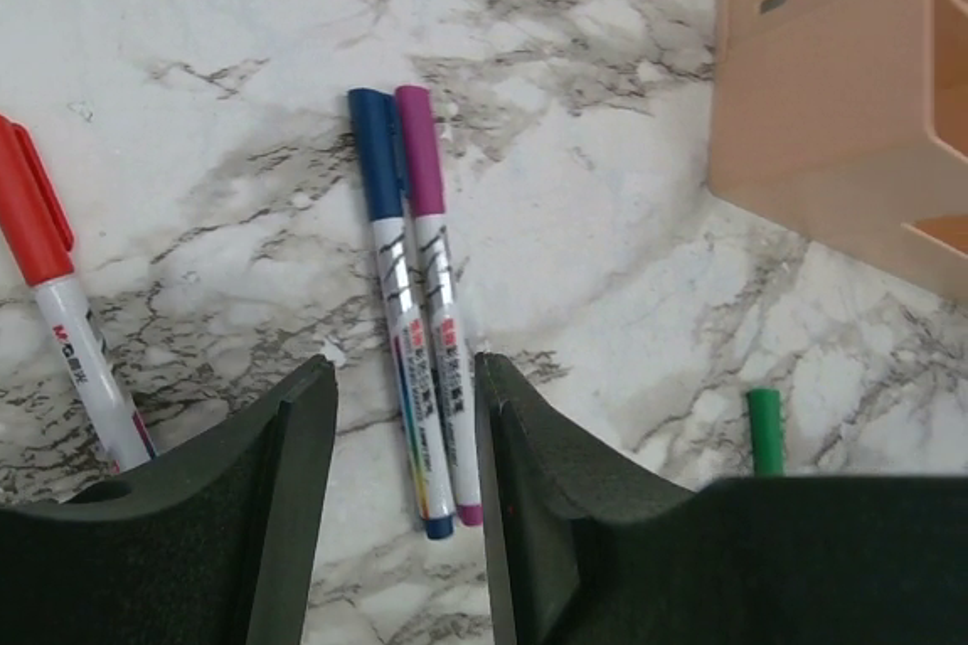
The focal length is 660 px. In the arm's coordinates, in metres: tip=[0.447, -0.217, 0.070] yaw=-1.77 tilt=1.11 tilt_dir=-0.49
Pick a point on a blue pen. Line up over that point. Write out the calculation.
Blue pen: at (374, 118)
Spot straight below the gripper: (318, 374)
Offset right in the picture ≈ 0.011 m
Offset up in the picture ≈ 0.077 m
Picture right, in the arm's axes = (cos(yaw), sin(yaw)) = (cos(-1.77), sin(-1.77)) = (-0.198, -0.980)
Picture up, in the arm's axes = (-sin(yaw), cos(yaw)) = (0.980, -0.198)
Move = offset right · picture right + offset up · picture up = 0.011 · (-0.198, -0.980) + 0.077 · (0.980, -0.198) = (0.073, -0.026) m
Goal = tip + move = (0.447, -0.217) + (0.073, -0.026) = (0.520, -0.243) m
Length of the move = √(0.073² + (-0.026)²) = 0.077 m
Lined up before the move (within 0.02 m)? 0.077 ≥ 0.02, so no
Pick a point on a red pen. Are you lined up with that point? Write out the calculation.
Red pen: at (0, 152)
Spot straight below the gripper: (318, 374)
Offset right in the picture ≈ -0.083 m
Offset up in the picture ≈ 0.049 m
Picture right, in the arm's axes = (cos(yaw), sin(yaw)) = (cos(-1.77), sin(-1.77)) = (-0.198, -0.980)
Picture up, in the arm's axes = (-sin(yaw), cos(yaw)) = (0.980, -0.198)
Move = offset right · picture right + offset up · picture up = -0.083 · (-0.198, -0.980) + 0.049 · (0.980, -0.198) = (0.064, 0.072) m
Goal = tip + move = (0.447, -0.217) + (0.064, 0.072) = (0.511, -0.145) m
Length of the move = √(0.064² + 0.072²) = 0.096 m
Lined up (within 0.02 m)? 0.096 ≥ 0.02, so no
